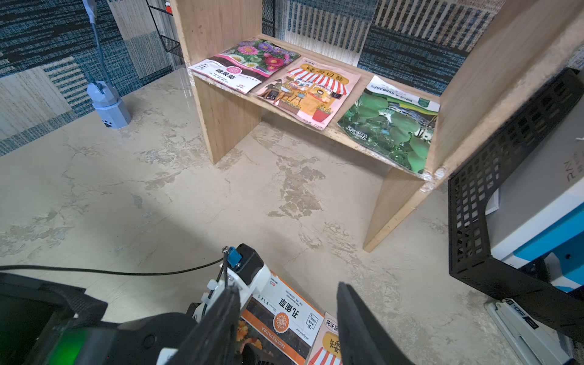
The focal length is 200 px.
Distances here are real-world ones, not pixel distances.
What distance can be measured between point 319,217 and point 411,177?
19.3cm

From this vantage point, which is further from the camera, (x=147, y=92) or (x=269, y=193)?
(x=147, y=92)

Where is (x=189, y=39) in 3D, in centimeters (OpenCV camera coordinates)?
(-14.7, -19.6, 30.6)

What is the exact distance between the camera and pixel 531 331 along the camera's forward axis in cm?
31.9

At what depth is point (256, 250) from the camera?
383 mm

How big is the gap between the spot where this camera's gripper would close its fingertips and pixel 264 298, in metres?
0.248

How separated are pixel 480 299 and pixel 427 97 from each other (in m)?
0.359

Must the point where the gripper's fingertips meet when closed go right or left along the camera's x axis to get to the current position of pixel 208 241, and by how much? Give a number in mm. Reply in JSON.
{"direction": "left", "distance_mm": 149}

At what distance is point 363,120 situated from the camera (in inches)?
11.30

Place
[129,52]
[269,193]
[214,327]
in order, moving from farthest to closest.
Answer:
[129,52] > [269,193] > [214,327]

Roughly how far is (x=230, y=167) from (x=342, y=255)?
1.020ft

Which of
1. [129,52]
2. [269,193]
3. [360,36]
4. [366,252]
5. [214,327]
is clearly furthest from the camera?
[129,52]

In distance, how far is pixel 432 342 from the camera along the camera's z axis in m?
0.329

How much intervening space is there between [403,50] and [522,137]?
282 mm

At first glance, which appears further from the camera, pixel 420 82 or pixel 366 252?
pixel 420 82

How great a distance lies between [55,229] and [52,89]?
1.263ft

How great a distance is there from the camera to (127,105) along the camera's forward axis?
58.8cm

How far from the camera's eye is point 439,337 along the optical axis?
334 mm

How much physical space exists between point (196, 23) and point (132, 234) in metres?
0.350

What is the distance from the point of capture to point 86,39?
0.540 meters

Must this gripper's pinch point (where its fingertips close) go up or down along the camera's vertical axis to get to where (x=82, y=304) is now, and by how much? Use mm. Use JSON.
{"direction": "down", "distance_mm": 34}

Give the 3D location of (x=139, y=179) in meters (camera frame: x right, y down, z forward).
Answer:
(-0.324, -0.003, 0.445)

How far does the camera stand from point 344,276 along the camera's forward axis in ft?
1.225

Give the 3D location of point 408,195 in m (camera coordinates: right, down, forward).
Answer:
(0.174, 0.020, 0.296)

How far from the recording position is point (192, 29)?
0.303 metres

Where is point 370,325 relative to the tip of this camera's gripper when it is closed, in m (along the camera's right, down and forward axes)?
(0.027, -0.006, -0.027)

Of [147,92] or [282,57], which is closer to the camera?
[282,57]
